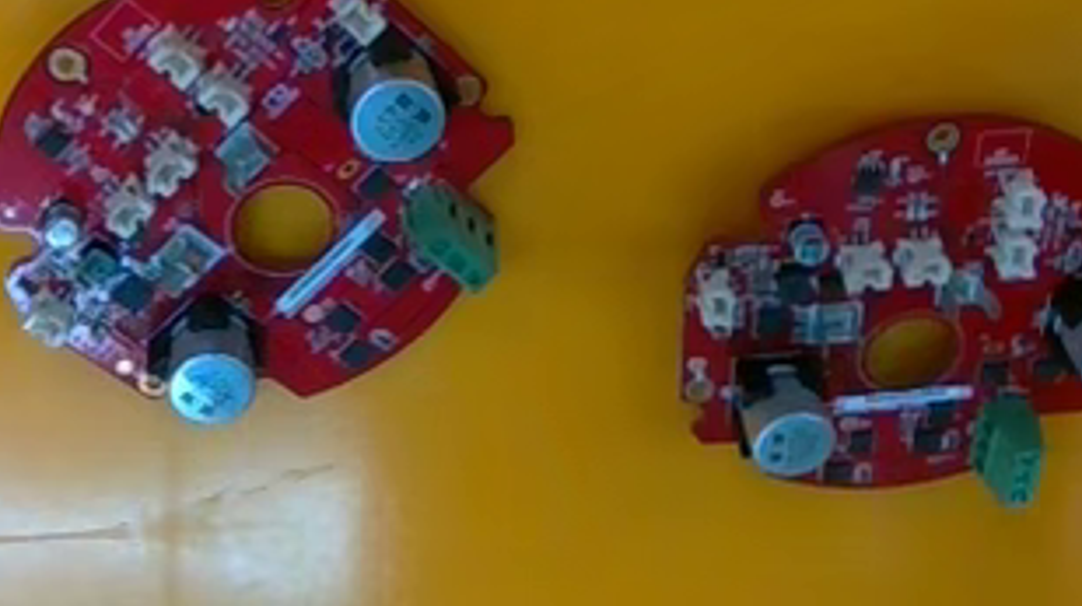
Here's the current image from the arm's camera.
i need the depth for the green connector @ (446, 229)
(Unit: centimeters) -> roughly 24.7 centimeters
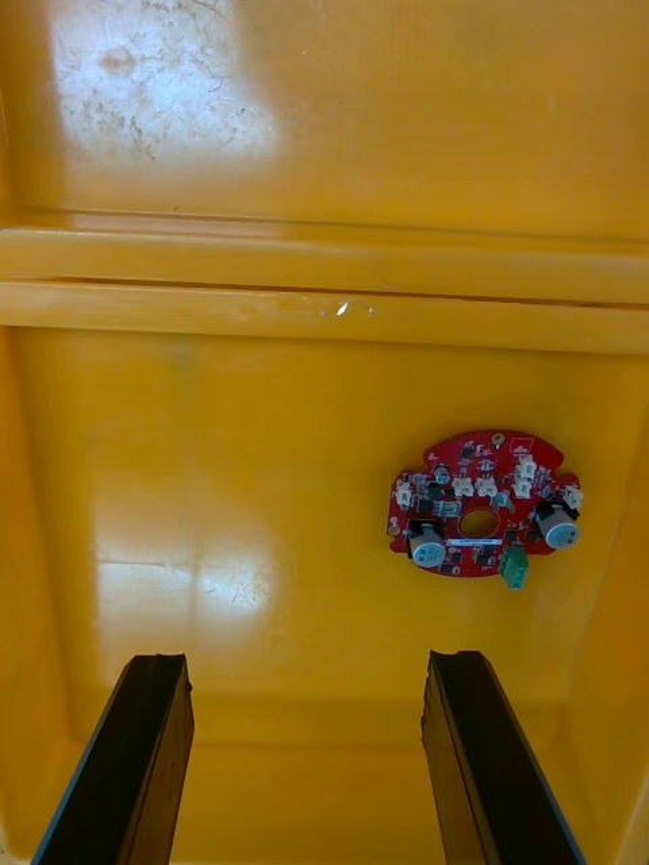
i need the depth for the glossy yellow bin
(Unit: centimeters) -> roughly 17.3 centimeters
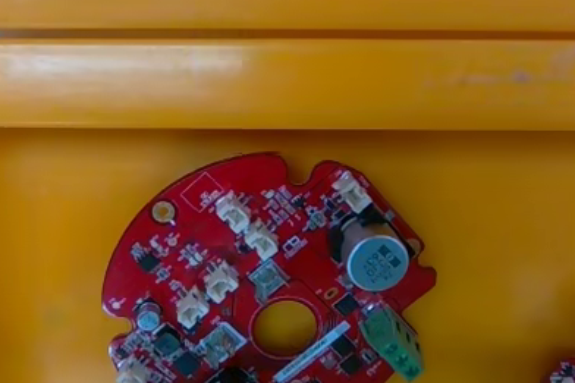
i need the depth for the green connector
(Unit: centimeters) -> roughly 15.7 centimeters
